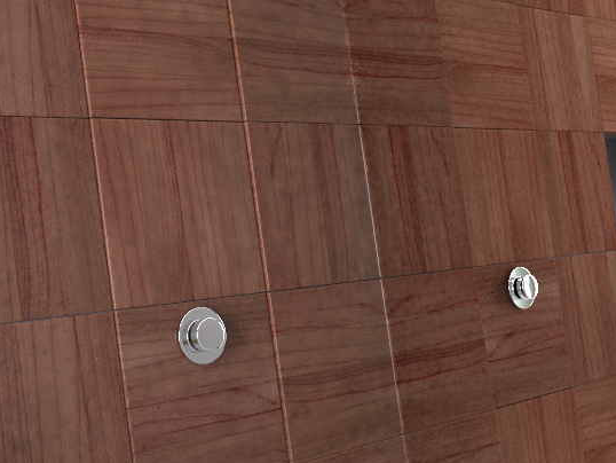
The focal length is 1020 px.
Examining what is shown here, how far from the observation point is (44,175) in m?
1.61

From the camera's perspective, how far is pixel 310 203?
1958 mm

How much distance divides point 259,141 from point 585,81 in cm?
60

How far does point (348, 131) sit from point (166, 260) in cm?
52

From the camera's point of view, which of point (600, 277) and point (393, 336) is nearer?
point (600, 277)

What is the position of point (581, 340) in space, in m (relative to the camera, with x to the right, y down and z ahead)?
(0.46, 0.19, 1.71)

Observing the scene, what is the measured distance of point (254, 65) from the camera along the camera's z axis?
1.92 m

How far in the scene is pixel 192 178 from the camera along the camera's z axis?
1.80 meters

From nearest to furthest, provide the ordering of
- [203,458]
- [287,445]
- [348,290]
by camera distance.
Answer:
1. [203,458]
2. [287,445]
3. [348,290]

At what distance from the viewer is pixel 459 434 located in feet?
6.30

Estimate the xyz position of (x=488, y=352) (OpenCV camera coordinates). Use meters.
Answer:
(0.33, 0.22, 1.86)

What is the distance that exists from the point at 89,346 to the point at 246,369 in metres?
0.31

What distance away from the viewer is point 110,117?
170 cm

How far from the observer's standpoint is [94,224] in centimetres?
166

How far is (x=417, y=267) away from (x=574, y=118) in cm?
45

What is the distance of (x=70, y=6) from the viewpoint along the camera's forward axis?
169 cm

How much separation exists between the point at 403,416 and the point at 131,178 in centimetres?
74

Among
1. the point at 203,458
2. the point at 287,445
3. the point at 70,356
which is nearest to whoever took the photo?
the point at 70,356

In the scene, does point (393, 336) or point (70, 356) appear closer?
point (70, 356)

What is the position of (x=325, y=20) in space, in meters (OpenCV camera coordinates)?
(0.04, -0.43, 2.06)

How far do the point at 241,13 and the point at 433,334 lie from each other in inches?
28.0

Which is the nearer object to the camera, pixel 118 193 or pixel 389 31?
pixel 118 193

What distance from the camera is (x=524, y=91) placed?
1.77 metres
